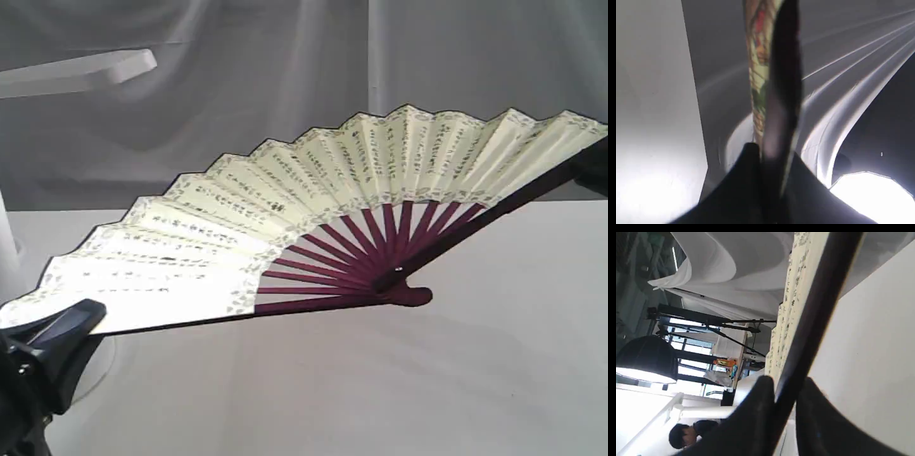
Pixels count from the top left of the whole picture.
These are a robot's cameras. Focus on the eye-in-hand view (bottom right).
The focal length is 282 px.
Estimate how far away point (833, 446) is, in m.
0.065
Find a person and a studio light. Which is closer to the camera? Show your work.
Person: at (684, 434), depth ≈ 241.0 cm
Studio light: at (641, 359), depth ≈ 328.9 cm
Depths: 241.0 < 328.9
Closer: person
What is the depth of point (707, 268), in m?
2.179
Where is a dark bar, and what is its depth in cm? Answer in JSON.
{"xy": [812, 310], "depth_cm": 9.0}
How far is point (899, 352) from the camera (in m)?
0.415
